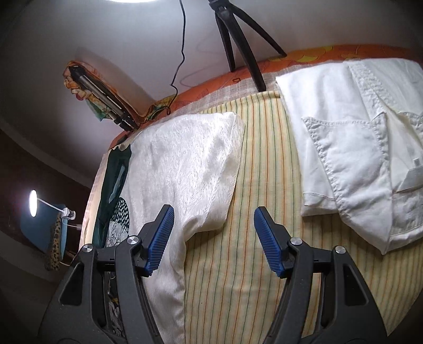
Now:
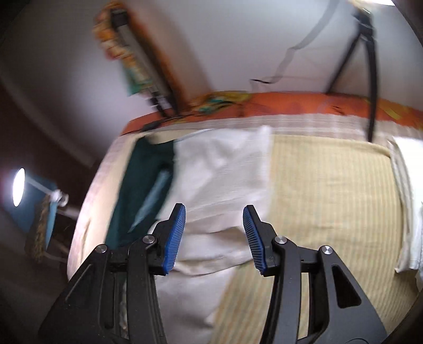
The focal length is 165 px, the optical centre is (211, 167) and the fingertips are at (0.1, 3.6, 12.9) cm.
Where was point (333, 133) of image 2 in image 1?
[223, 101]
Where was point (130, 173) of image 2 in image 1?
[107, 176]
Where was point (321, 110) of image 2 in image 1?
[222, 86]
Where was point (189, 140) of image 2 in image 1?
[136, 141]
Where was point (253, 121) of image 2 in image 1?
[173, 115]
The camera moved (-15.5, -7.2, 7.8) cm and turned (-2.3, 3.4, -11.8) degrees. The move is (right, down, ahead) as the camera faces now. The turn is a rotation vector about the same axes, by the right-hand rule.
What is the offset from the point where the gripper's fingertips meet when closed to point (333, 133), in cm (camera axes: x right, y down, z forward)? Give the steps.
Match in image 1: (223, 101)
Lens distortion: too large to triangulate
Estimated depth ≈ 19.8 cm
Right of the camera ≈ 18.8 cm
Down from the camera ≈ -5.2 cm
From the fingertips = (right, down, depth) - fingertips = (18.8, -5.2, 19.8) - (0.1, 3.6, 12.9) = (18.7, -8.8, 6.9) cm
Between the fingers? no
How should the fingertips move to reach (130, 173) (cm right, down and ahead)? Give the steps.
Match in image 1: (107, 176)
Lens distortion: too large to triangulate
Estimated depth ≈ 32.8 cm
Right of the camera ≈ -17.7 cm
Down from the camera ≈ 1.3 cm
From the fingertips = (right, down, depth) - fingertips = (-17.7, 1.3, 32.8) - (0.1, 3.6, 12.9) = (-17.8, -2.3, 19.9) cm
Between the fingers? no
